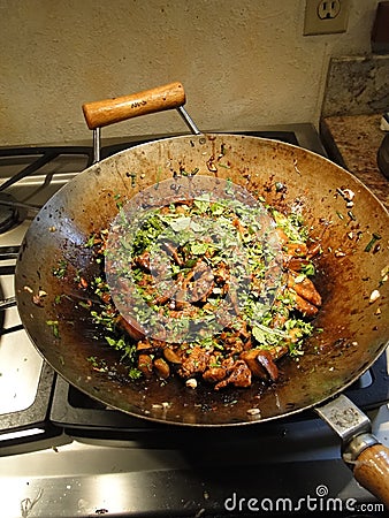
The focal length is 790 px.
**Question:** I'm about to grab the stir-fried eggplant. How wide is it? Report lengths in cm. Round it. Answer in JSON.
**Answer:** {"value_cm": 23}

**Question:** Please report the distance between the lens and the stir-fried eggplant. Report lengths in cm. Round it. Answer in JSON.
**Answer:** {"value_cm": 80}

**Question:** How much does the wooden utensil handle at column 134, row 105 measure along its longest side? Report lengths in cm. Round it. Answer in JSON.
**Answer:** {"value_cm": 11}

